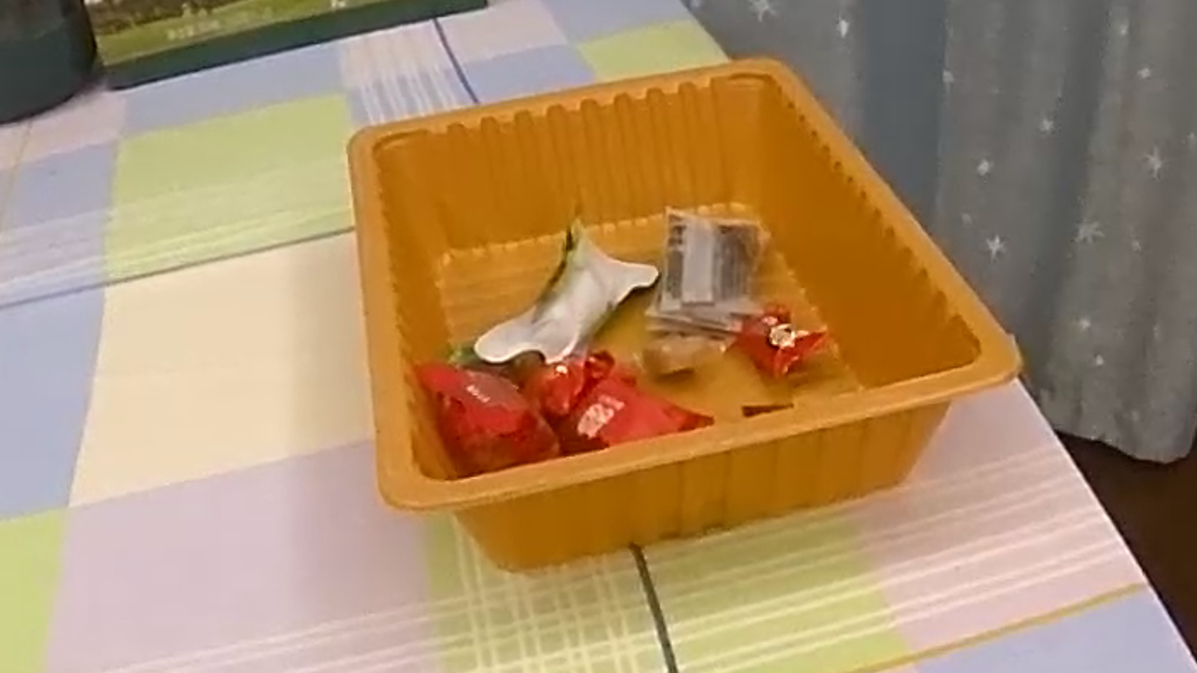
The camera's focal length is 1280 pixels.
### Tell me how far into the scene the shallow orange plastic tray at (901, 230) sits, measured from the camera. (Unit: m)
Approximately 0.471 meters.

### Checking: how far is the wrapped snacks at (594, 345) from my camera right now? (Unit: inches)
Approximately 21.6 inches.

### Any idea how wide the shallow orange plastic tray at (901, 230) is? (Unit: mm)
Approximately 219 millimeters.

